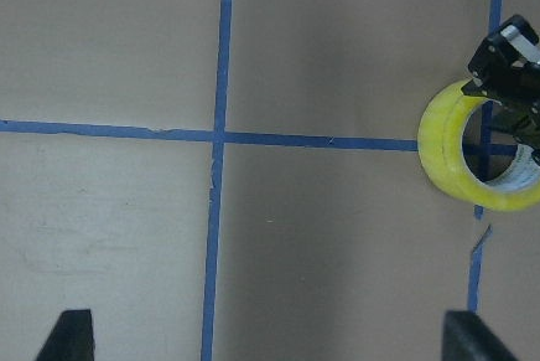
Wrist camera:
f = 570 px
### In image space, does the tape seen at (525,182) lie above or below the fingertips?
The tape seen at (525,182) appears above the fingertips in the image.

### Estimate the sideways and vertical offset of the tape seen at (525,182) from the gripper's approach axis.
Go 9.7 inches to the right and 1.2 inches down.

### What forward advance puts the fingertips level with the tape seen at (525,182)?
Looks like 12.5 inches.

